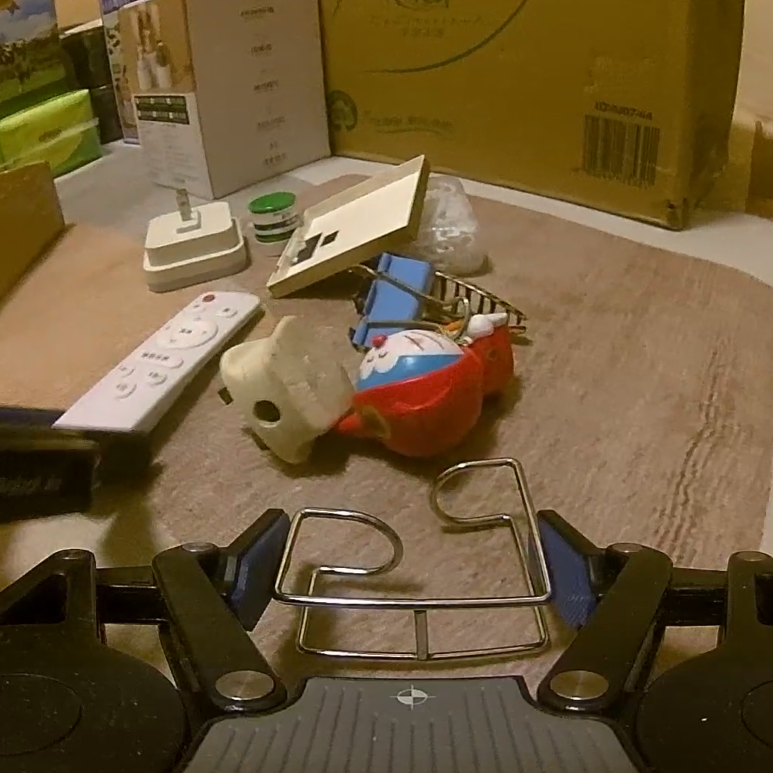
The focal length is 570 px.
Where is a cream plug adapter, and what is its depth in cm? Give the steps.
Pixel: (280, 391)
Opposite edges: (261, 338), (330, 429)
Size in pixels = √((330 - 261)² + (429 - 338)²) = 114 px
Physical size ≈ 3.9 cm
Distance = focal length · physical size / size in pixels = 570 · 3.9 / 114 = 19.5 cm
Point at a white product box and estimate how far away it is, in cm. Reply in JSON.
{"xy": [230, 78], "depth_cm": 38.6}
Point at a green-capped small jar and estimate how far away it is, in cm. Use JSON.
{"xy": [274, 217], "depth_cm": 32.7}
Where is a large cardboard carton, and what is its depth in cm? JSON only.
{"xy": [505, 25], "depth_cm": 33.5}
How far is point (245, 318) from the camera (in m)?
0.269
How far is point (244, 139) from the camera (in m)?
0.423
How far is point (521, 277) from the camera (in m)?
0.306
